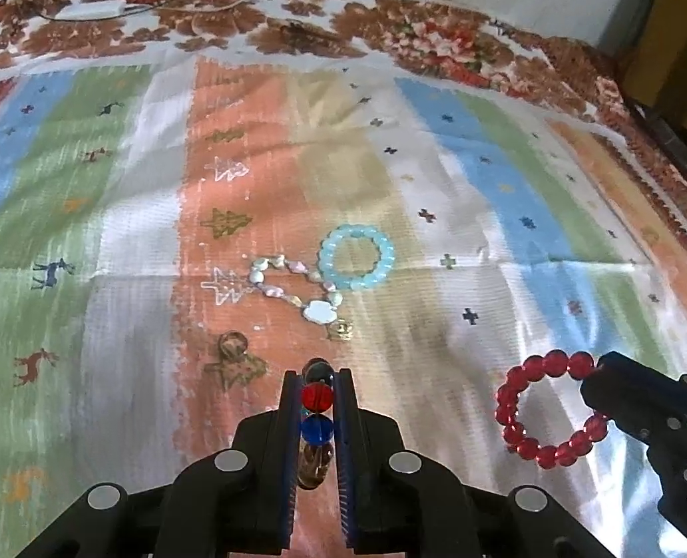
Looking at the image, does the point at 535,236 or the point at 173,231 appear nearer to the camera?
the point at 173,231

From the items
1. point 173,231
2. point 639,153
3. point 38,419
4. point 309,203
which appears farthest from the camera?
point 639,153

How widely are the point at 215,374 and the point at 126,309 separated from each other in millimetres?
81

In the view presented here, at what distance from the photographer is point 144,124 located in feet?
1.284

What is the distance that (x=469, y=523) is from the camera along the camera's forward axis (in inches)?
2.23

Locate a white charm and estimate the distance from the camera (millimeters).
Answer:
(320, 311), 294 millimeters

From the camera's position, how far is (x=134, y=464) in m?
0.192

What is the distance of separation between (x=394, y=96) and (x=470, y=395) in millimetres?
455

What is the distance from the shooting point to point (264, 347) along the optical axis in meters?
0.268

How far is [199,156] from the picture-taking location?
0.376m

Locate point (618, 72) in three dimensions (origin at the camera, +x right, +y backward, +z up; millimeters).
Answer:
(827, -895, 609)

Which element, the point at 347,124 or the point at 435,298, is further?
the point at 347,124

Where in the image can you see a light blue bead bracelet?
(357, 256)

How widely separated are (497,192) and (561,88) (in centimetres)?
65.0

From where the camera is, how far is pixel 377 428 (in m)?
0.092

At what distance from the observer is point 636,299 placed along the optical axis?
1.371ft

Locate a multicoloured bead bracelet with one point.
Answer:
[315,412]

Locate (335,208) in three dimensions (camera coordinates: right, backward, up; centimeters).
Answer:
(-0.7, -37.1, 6.5)

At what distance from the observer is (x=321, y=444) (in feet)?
0.354

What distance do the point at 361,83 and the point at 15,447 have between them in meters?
0.600

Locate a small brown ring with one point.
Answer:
(233, 343)
